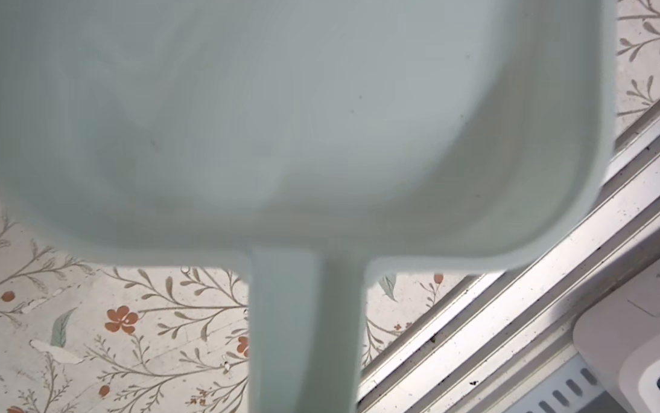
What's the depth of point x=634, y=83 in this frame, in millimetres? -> 231mm
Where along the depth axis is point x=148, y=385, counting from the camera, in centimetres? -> 24.4cm
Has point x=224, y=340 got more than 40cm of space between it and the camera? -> no
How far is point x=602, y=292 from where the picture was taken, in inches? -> 10.3in
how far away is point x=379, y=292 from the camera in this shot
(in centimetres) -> 24.6cm
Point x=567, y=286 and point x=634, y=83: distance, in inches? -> 4.4in
